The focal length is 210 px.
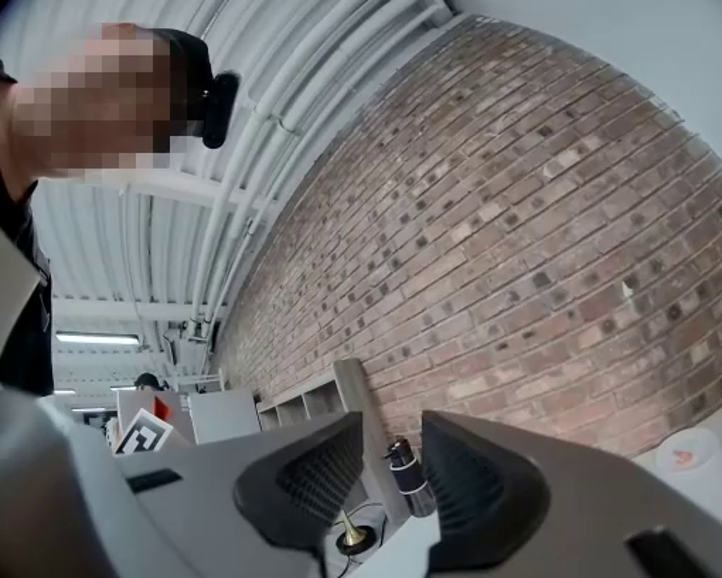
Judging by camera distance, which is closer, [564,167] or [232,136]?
[564,167]

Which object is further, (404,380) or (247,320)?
(247,320)

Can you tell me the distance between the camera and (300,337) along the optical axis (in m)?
1.174

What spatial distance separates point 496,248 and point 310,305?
89.9cm

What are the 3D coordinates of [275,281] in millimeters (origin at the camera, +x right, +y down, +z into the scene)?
(-610, -60, 1504)

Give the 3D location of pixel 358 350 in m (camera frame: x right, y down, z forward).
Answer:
(-0.011, 0.247, 0.838)

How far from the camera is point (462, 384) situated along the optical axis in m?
0.529

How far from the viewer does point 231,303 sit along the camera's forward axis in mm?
2470

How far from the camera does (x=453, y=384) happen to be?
1.799 feet

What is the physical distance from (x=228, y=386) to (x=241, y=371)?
83.3 centimetres

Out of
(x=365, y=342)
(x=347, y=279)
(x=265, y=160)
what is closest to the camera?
(x=365, y=342)

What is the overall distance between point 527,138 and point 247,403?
7.136 ft

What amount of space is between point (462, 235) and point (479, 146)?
31.4 centimetres

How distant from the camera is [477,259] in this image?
1.792 feet

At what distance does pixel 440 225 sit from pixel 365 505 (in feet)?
3.545

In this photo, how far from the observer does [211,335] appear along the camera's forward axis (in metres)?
3.049

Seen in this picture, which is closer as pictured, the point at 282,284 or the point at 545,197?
the point at 545,197

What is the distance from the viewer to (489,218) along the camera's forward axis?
532 millimetres

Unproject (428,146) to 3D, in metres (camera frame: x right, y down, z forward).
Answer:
(0.236, -0.539, 0.708)

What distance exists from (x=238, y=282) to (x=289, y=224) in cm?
117.4

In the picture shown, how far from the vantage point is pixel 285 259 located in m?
1.420

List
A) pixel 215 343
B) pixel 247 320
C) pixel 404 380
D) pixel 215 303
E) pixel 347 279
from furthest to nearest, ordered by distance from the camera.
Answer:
pixel 215 343
pixel 215 303
pixel 247 320
pixel 347 279
pixel 404 380

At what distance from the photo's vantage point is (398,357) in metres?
0.699
